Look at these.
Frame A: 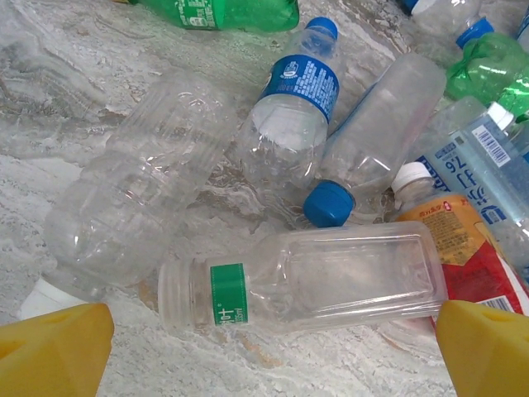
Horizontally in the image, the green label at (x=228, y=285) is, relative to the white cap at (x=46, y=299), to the right.
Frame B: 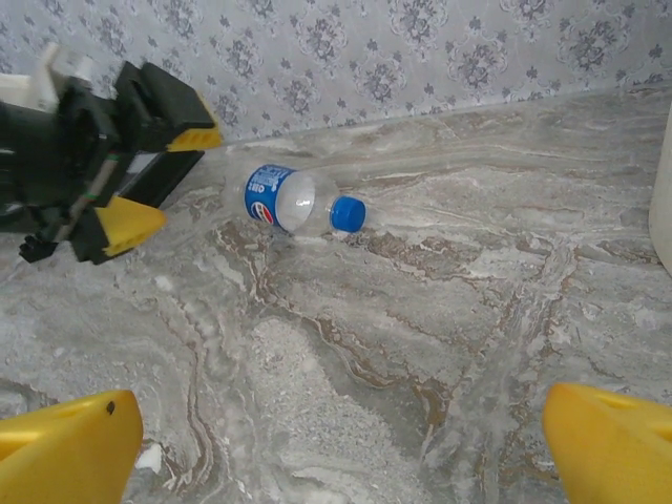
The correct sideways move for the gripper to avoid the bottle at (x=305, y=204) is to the right.
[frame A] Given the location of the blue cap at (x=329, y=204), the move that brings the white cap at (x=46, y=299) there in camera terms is 5.8 inches right, 1.8 inches up and 2.3 inches forward.
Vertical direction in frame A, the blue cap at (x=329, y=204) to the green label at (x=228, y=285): down.
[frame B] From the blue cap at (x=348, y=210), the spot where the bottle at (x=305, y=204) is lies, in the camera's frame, 1.5 inches left, 0.3 inches up and 0.7 inches forward.
